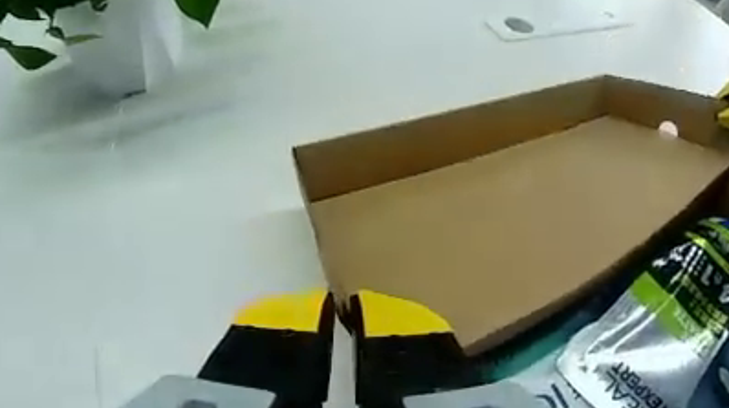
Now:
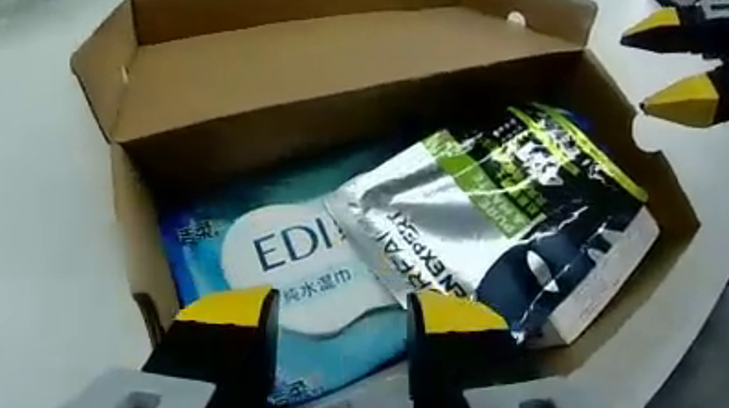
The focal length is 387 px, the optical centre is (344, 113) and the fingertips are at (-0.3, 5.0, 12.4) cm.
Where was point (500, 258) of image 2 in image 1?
[700, 381]
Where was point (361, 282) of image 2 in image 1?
out of view
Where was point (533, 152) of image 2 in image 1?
[713, 274]
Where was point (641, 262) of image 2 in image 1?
out of view
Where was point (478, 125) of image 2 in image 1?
[667, 258]
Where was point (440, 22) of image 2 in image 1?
[601, 143]
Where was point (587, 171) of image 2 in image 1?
out of view
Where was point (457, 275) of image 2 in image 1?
[671, 404]
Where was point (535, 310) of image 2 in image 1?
out of view
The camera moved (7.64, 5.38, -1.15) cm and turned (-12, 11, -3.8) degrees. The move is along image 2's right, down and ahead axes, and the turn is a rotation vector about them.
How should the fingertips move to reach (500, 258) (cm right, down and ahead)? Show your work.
Same point in image 1: (700, 381)
Lens distortion: too large to triangulate
Depth by eye ≈ 16.5 cm
Right of the camera ≈ 7.5 cm
Down from the camera ≈ 6.9 cm
From the fingertips = (right, down, depth) - fingertips = (7.5, 6.9, 16.5) - (-0.3, 5.0, 12.4) = (7.8, 1.9, 4.1) cm
Would closing now pinch that exact spot? no
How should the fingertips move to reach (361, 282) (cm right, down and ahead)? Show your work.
Same point in image 1: out of view, so can't triangulate
Depth by eye ≈ 16.6 cm
Right of the camera ≈ 0.8 cm
Down from the camera ≈ 7.8 cm
From the fingertips = (right, down, depth) - fingertips = (0.8, 7.8, 16.6) - (-0.3, 5.0, 12.4) = (1.1, 2.8, 4.2) cm
Would closing now pinch that exact spot? no
